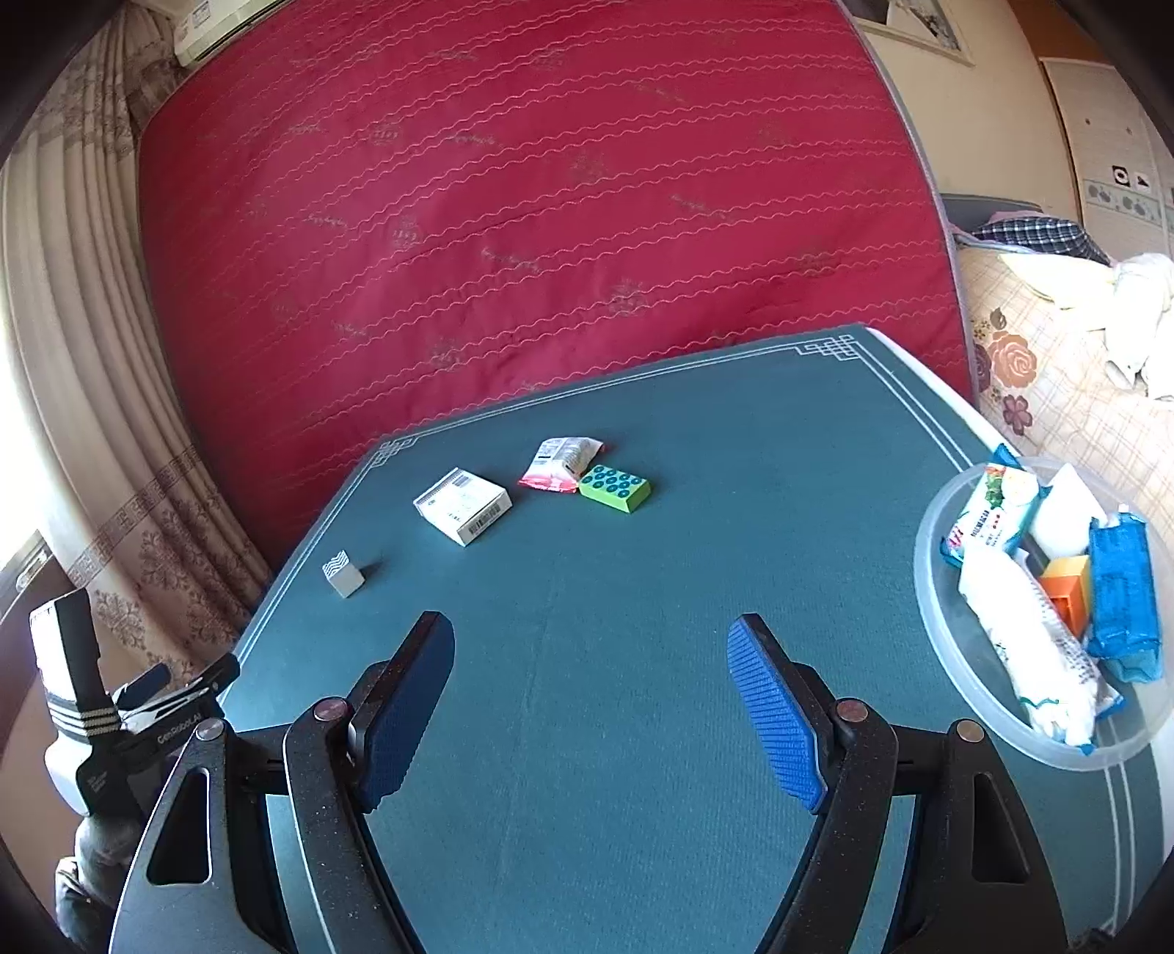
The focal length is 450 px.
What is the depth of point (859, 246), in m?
0.56
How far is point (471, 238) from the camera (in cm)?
63.0
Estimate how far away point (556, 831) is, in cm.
18.6
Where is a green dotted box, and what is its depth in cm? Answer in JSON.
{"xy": [605, 485], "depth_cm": 38.5}
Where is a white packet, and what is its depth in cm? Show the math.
Position in the image: (560, 461)
Opposite edges: (545, 490), (576, 437)
Span in the image = √((576 - 545)² + (490 - 437)²) = 61 px
Real span ≈ 5.8 cm
Depth = focal length · real span / span in the image = 450 · 5.8 / 61 = 42.8 cm
